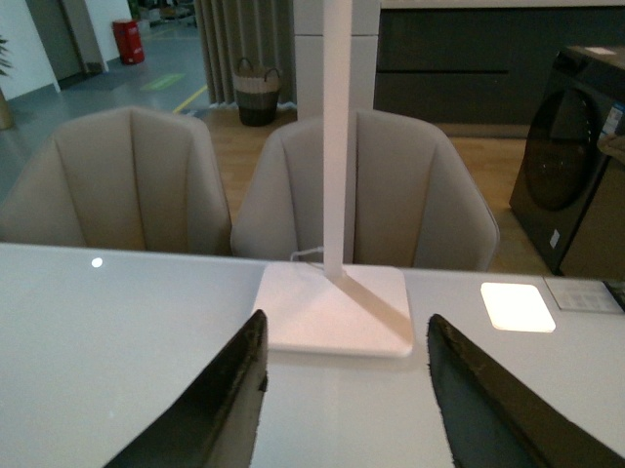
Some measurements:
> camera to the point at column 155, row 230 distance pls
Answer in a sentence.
Looking through the camera, the point at column 155, row 230 is about 0.880m away.
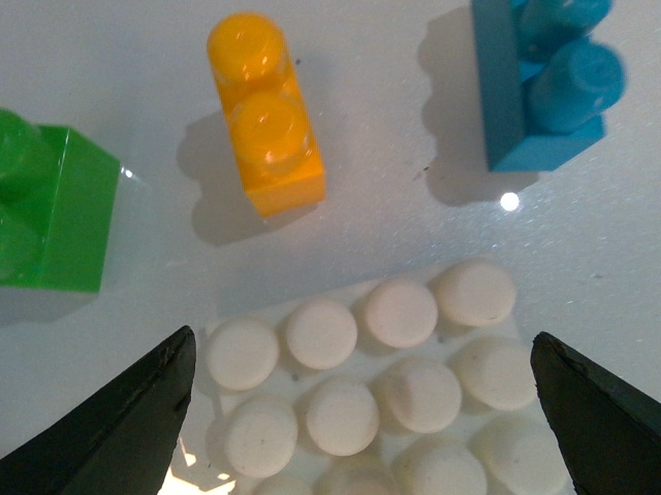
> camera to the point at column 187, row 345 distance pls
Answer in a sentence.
Looking through the camera, the point at column 187, row 345 is about 0.094m away.
